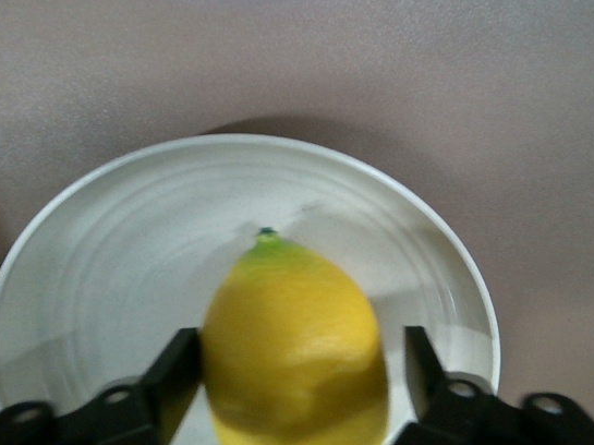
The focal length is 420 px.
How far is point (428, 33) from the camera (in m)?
0.159
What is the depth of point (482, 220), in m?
0.179
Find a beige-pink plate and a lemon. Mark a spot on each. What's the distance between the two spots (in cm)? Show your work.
Beige-pink plate: pixel (98, 238), depth ≈ 16.5 cm
Lemon: pixel (294, 340), depth ≈ 12.4 cm
Difference across the image ≈ 8.5 cm
Depth difference = 16.5 − 12.4 = 4.1 cm
Straight-line distance = √(difference across the image² + depth difference²) = √(8.5² + 4.1²) = 9.4 cm
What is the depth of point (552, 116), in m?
0.168
